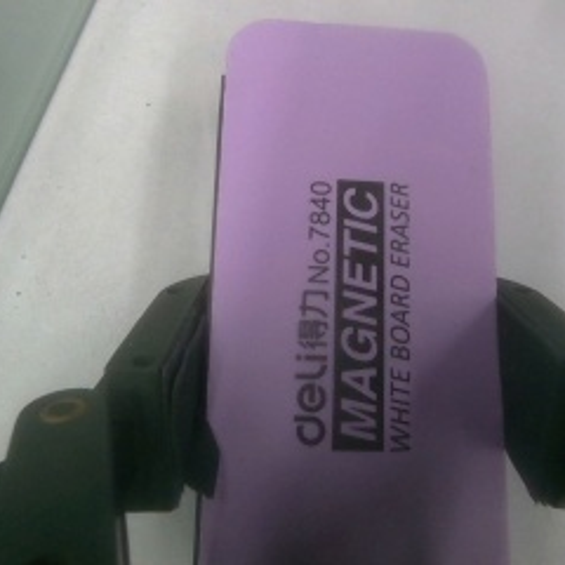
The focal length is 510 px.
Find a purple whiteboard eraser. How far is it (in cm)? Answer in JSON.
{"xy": [354, 403], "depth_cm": 7.4}
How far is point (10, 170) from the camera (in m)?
0.113
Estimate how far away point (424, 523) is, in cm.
7.2
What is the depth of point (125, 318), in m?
0.111
